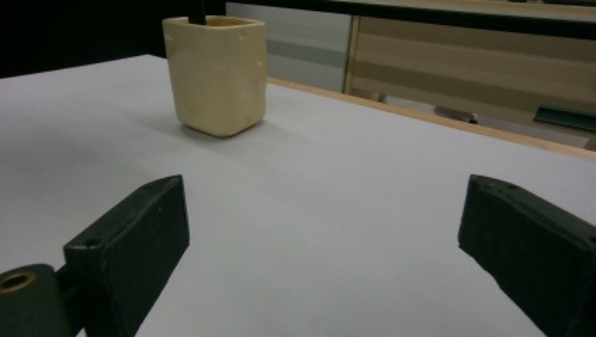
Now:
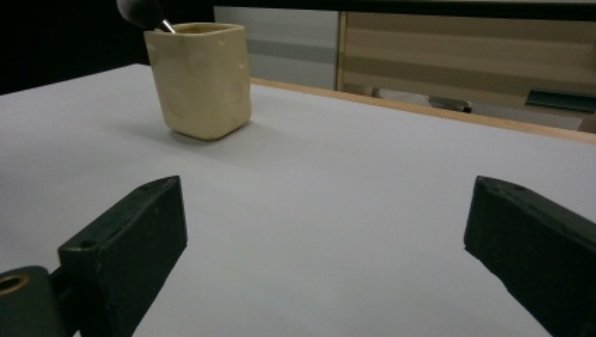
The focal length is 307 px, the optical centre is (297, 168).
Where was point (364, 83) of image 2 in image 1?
[372, 89]
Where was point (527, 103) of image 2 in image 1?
[535, 119]
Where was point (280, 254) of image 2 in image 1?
[295, 262]
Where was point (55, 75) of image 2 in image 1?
[63, 60]
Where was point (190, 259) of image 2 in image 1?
[201, 260]
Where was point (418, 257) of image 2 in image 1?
[439, 274]
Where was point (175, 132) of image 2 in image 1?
[186, 127]
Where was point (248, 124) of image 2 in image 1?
[261, 123]
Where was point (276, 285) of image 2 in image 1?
[291, 295]
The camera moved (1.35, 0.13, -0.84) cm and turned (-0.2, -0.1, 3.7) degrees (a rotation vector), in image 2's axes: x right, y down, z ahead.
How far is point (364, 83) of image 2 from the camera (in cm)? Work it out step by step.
Match in image 1: (372, 89)
Lens distortion: small
Without the rotation = (372, 89) rotated by (0.2, 0.1, -3.7) degrees = (367, 83)
Parallax in x = 367 − 364 = 3 px, too small to triangulate
Depth by eye ≈ 150.1 cm
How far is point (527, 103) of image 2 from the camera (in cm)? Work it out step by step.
Match in image 1: (535, 119)
Lens distortion: small
Without the rotation = (535, 119) rotated by (0.2, 0.1, -3.7) degrees = (532, 103)
Parallax in x = 532 − 527 = 5 px, too small to triangulate
Depth by eye ≈ 120.3 cm
